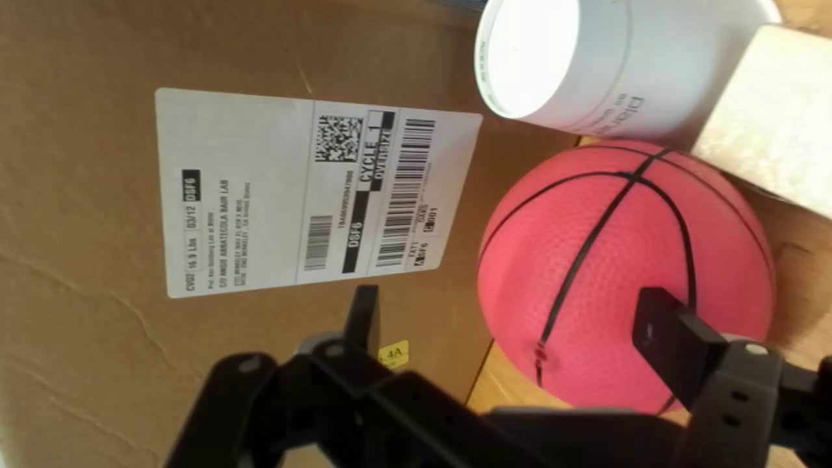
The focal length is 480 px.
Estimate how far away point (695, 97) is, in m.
0.195
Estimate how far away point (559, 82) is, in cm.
17.4
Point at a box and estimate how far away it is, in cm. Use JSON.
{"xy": [111, 346], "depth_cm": 22.9}
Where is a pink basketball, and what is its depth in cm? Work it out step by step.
Pixel: (622, 220)
Opposite edges: (505, 352), (737, 192)
Size in pixels = sqrt((737 - 505)^2 + (352 - 192)^2) = 282 px
True size: about 10.8 cm
Distance = focal length * true size / size in pixels = 480 * 10.8 / 282 = 18.4 cm
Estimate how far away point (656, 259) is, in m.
0.163
